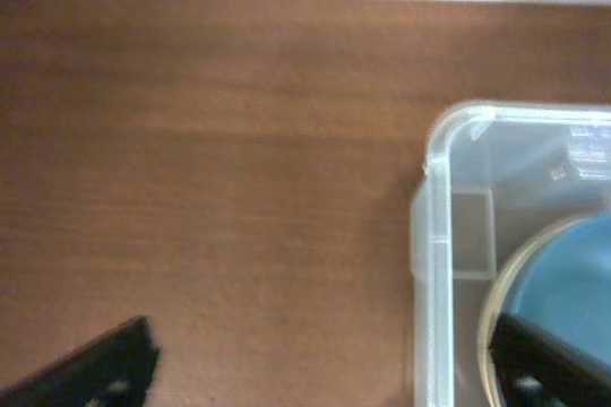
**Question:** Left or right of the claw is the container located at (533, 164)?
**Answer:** right

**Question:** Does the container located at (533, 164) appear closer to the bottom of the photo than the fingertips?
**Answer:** no

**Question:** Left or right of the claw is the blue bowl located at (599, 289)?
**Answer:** right

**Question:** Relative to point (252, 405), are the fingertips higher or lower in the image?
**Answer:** higher

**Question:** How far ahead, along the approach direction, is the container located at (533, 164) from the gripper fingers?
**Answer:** 17.7 cm

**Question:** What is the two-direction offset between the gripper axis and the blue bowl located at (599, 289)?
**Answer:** 21.3 cm right, 11.3 cm down

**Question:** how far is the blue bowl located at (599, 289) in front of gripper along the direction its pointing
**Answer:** 15.5 cm

